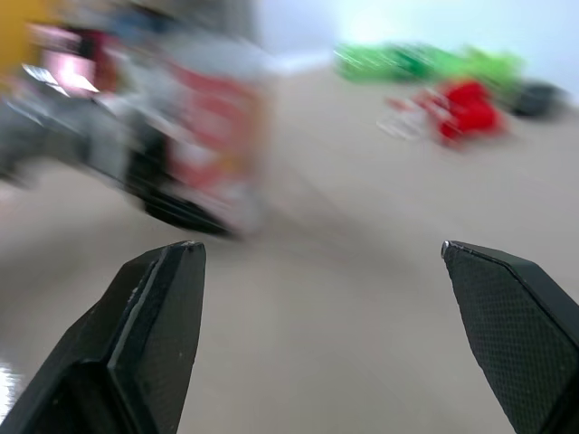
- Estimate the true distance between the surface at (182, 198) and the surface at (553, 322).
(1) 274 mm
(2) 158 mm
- 1
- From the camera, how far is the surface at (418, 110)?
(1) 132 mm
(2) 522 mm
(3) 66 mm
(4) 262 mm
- 2
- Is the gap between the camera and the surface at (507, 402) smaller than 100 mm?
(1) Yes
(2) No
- 1
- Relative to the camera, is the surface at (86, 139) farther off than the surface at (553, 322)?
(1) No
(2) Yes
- 2
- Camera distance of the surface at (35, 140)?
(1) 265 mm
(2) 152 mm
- 1
